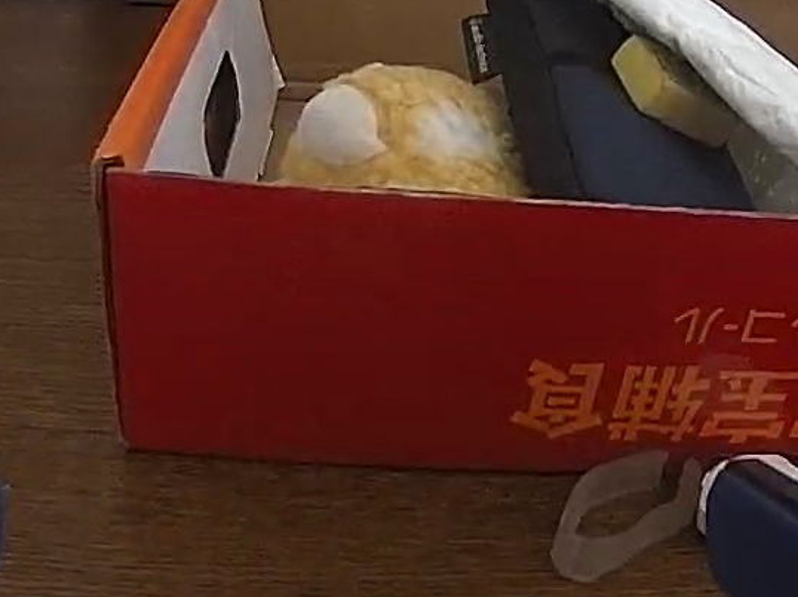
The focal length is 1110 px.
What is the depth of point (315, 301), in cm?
22.2
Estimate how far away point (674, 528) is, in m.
0.23
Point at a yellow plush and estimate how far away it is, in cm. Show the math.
Location: (390, 126)
Opposite edges: (297, 122), (510, 134)
Size in pixels = √((510 − 297)² + (134 − 122)²) = 213 px
Real size ≈ 5.2 cm
Distance = focal length × real size / size in pixels = 1110 × 5.2 / 213 = 27.1 cm
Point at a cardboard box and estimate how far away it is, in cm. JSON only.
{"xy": [332, 328], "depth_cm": 22.4}
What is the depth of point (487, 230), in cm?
21.2
